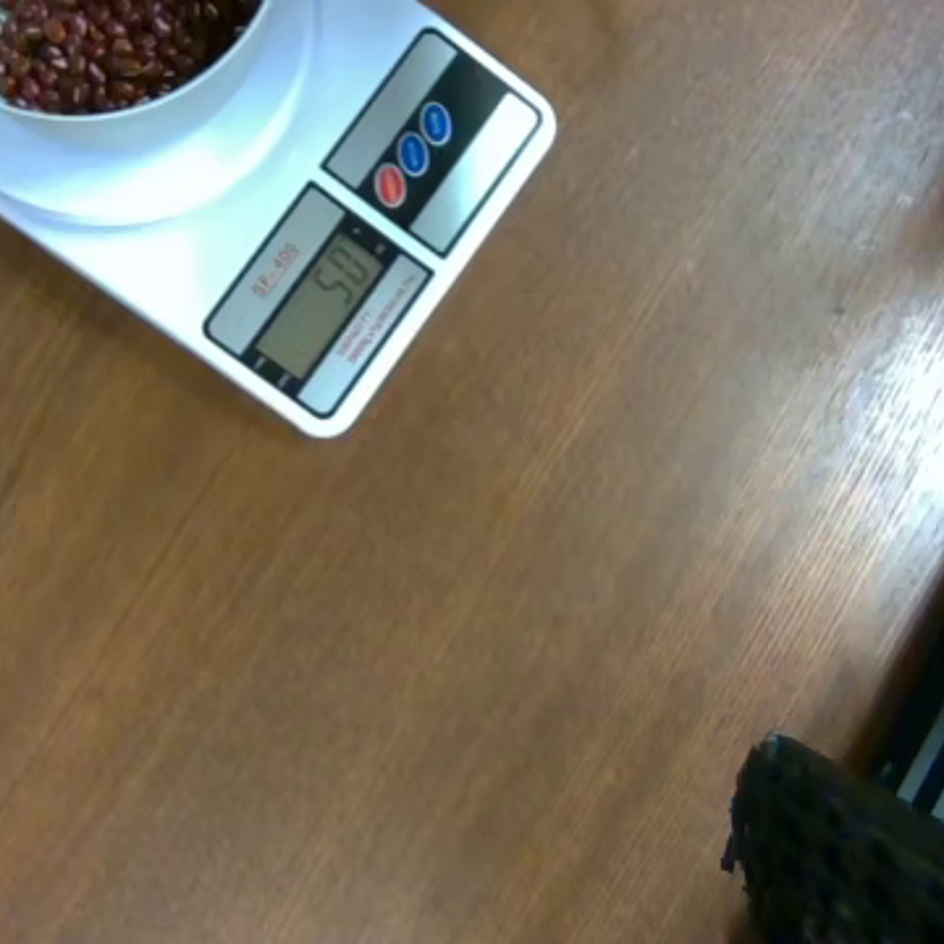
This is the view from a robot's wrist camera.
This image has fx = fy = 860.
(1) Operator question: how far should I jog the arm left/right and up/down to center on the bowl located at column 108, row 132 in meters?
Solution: left by 0.073, then up by 0.052
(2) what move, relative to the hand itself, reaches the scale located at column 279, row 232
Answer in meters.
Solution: left by 0.026, then up by 0.016, then forward by 0.239
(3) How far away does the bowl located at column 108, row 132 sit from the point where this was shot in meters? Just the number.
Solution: 0.253
